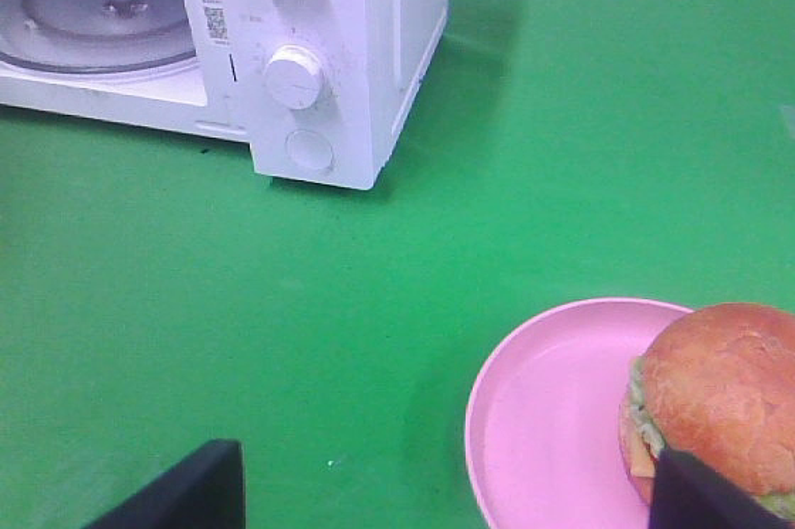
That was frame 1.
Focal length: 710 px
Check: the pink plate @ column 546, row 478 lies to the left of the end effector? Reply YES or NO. NO
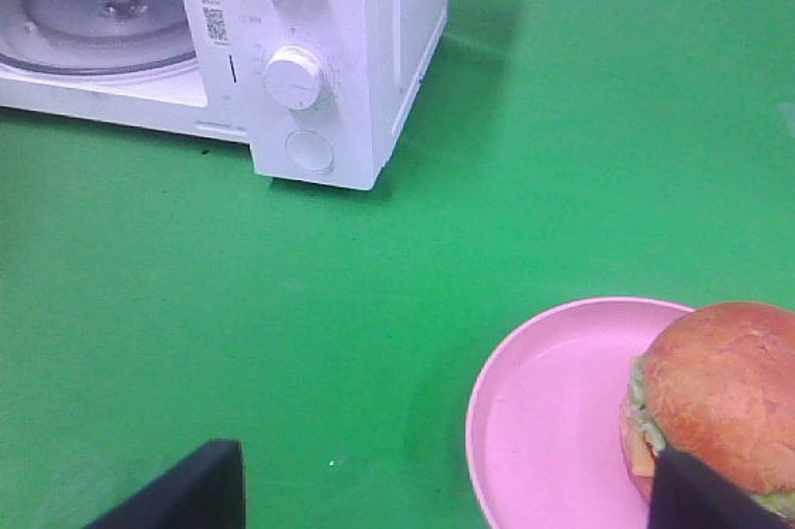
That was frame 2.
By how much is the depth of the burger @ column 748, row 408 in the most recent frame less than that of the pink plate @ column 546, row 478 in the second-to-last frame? 86 millimeters
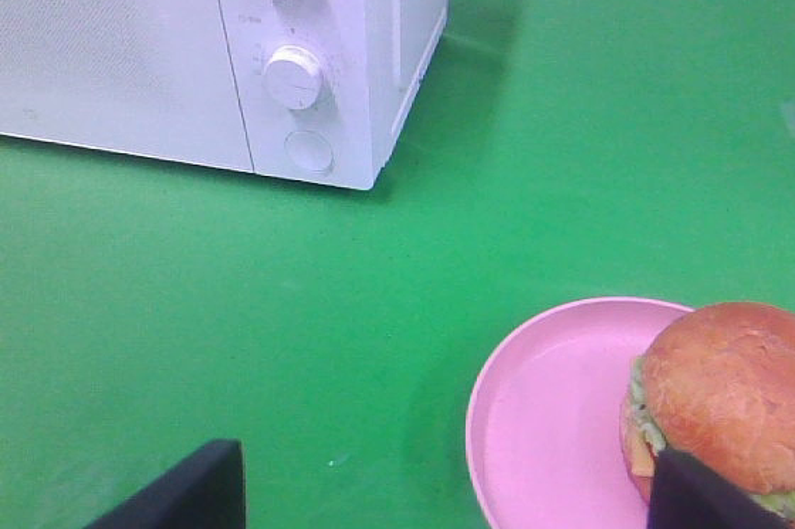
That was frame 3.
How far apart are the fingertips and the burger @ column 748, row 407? 209 millimeters
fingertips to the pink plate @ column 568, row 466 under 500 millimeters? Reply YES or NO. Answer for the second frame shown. YES
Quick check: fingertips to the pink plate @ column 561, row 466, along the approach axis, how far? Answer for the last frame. 225 millimeters
